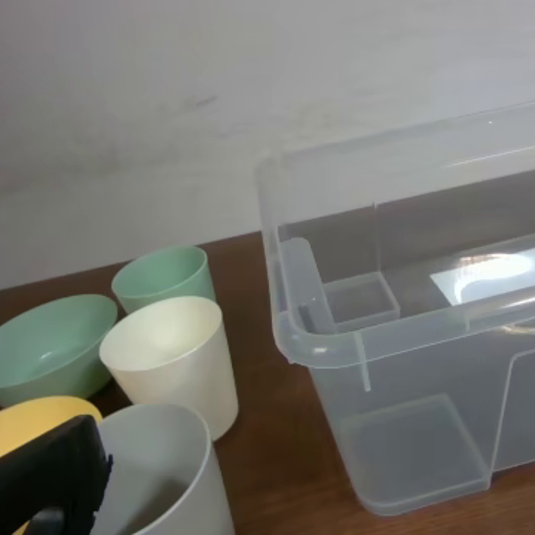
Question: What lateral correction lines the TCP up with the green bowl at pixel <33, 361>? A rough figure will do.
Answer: 278 millimetres to the left

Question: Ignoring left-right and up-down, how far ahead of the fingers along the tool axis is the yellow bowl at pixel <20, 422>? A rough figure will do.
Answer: roughly 167 millimetres

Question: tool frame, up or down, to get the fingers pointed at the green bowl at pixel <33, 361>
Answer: down

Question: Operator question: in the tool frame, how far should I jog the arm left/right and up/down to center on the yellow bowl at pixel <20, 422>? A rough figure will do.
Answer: 211 millimetres to the left / 158 millimetres down

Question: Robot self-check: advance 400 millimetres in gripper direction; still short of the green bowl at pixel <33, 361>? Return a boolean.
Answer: false

